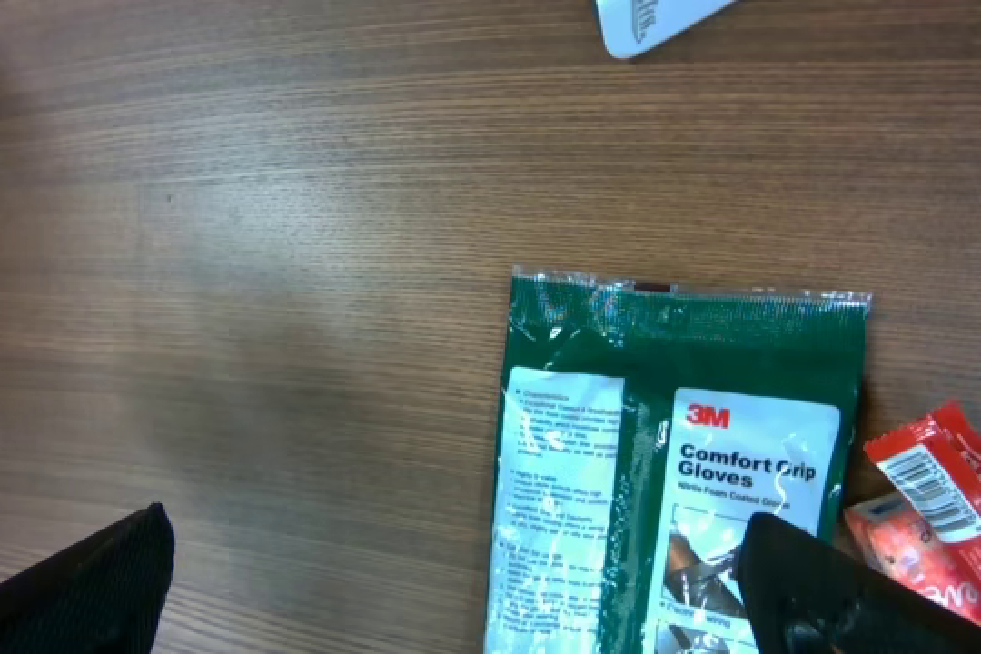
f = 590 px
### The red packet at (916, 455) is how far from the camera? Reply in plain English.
It's about 202 mm away.

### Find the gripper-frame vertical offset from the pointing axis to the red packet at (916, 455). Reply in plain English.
Move 54 mm down.

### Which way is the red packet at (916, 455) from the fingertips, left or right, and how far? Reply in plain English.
About 159 mm to the right.

